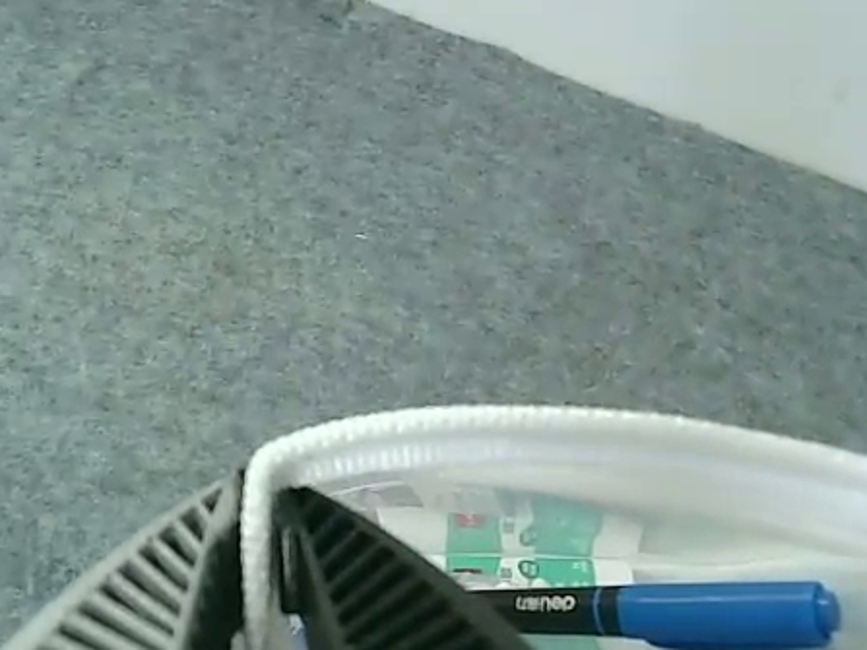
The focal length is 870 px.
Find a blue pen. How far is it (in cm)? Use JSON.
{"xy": [792, 614], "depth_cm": 15.1}
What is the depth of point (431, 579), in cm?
10.9
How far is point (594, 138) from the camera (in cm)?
39.0
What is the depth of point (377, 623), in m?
0.105
